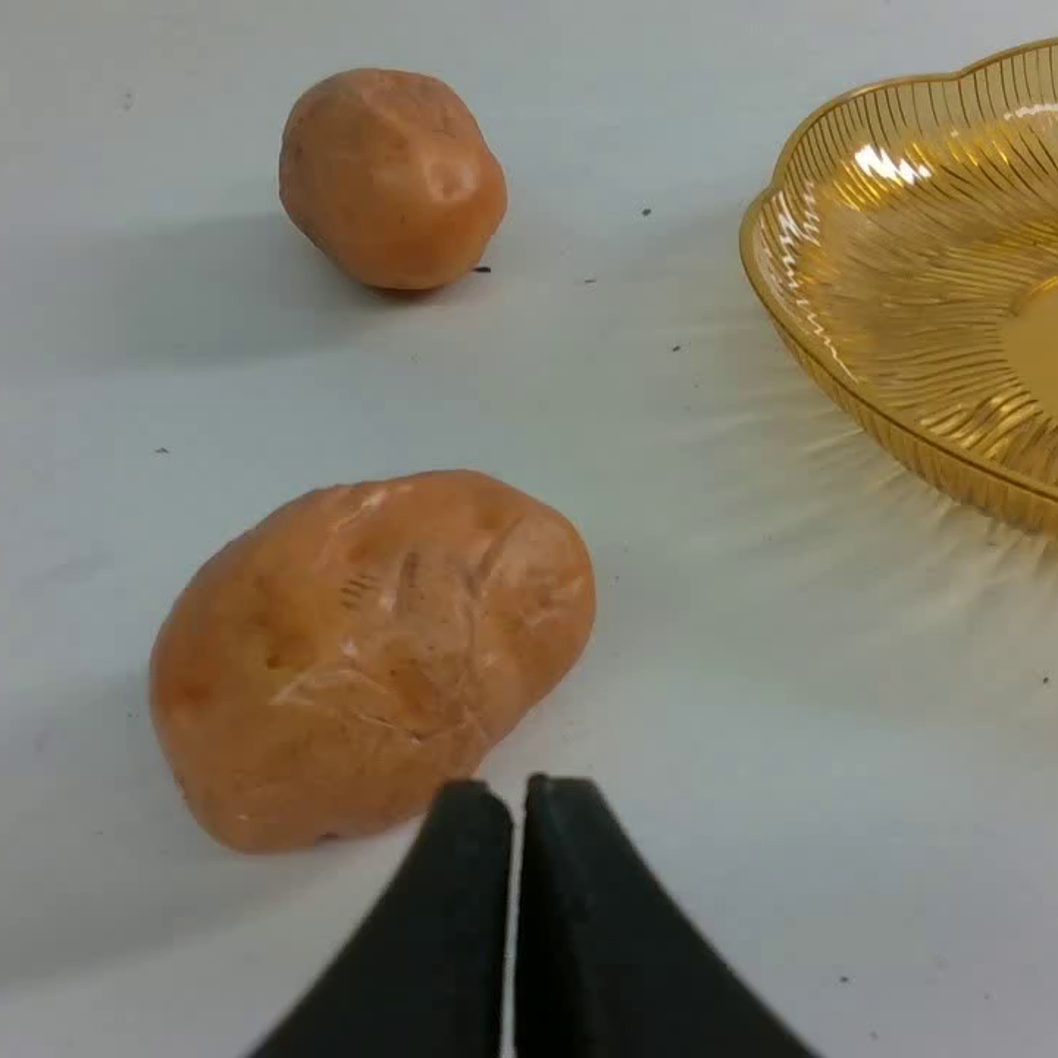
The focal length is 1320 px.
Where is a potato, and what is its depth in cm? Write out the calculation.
Pixel: (378, 626)
Opposite edges: (177, 782), (557, 512)
Size in pixels = sqrt((557 - 177)^2 + (782 - 512)^2) = 466 px
Actual size ≈ 8.9 cm
Distance = focal length * actual size / size in pixels = 1320 * 8.9 / 466 = 25.2 cm
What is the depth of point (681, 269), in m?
0.42
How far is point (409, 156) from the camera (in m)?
0.37
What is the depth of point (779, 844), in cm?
26.1
